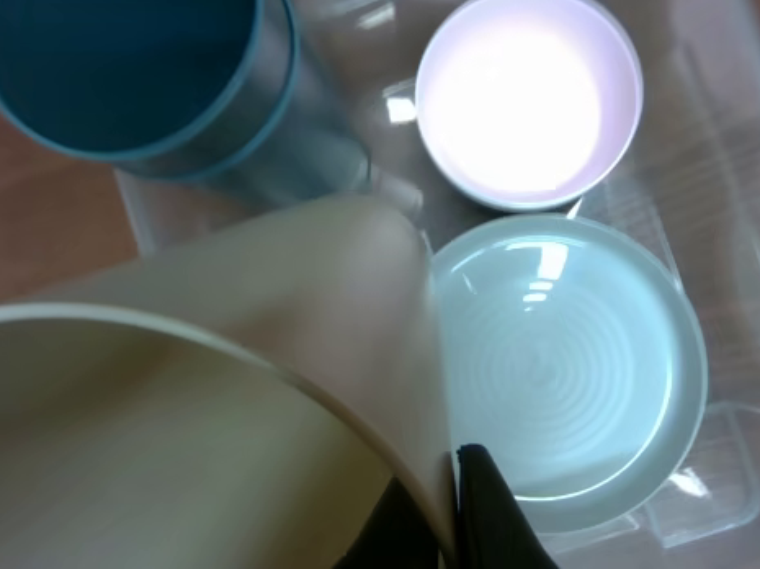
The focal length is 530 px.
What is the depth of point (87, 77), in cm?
19.7
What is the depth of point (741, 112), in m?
0.347
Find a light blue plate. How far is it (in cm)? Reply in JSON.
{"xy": [576, 371], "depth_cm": 33.3}
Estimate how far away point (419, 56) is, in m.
0.360
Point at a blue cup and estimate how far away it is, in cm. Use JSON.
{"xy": [154, 76], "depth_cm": 22.8}
